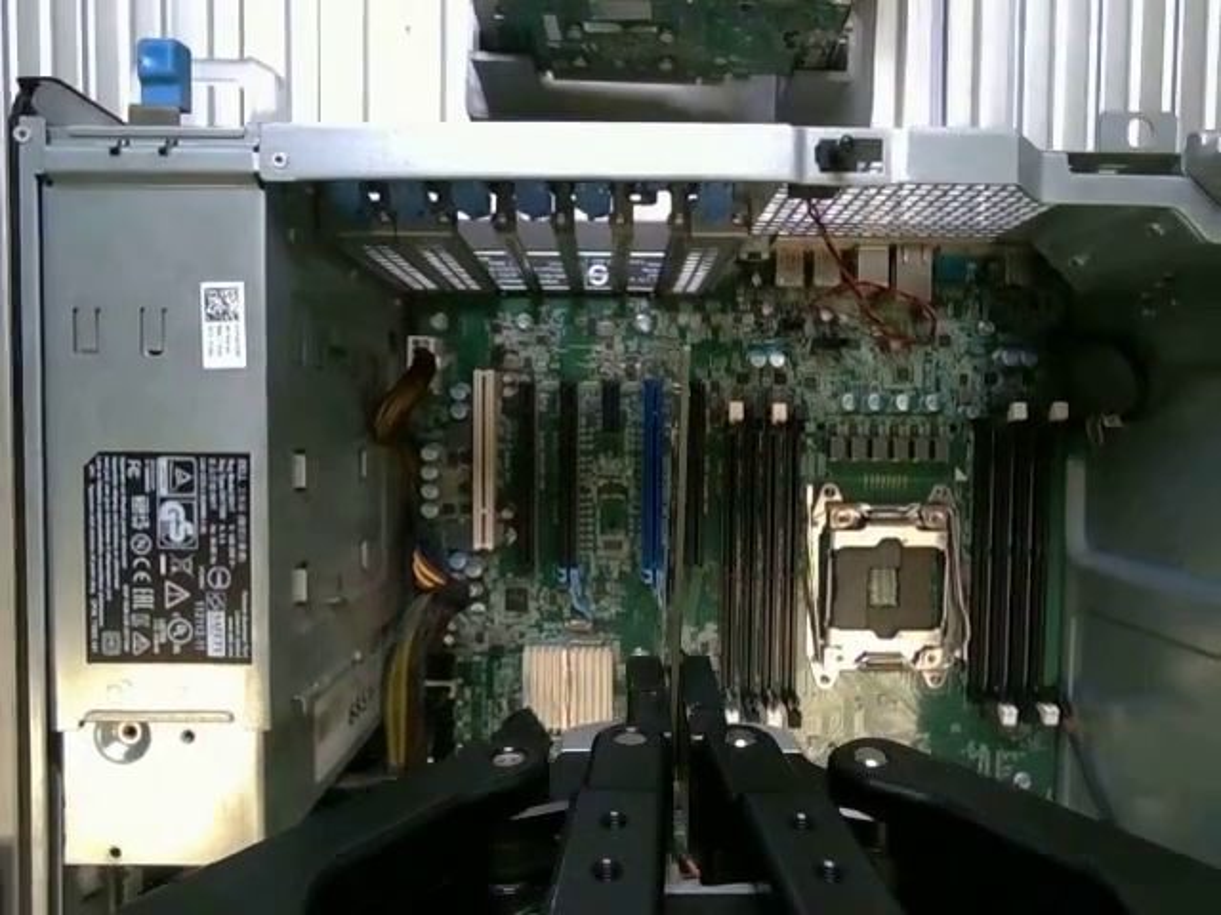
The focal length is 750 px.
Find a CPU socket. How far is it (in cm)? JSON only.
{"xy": [884, 570], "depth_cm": 37.0}
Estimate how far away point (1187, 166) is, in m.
0.234
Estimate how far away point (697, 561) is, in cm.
36.9
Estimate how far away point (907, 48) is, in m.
0.384
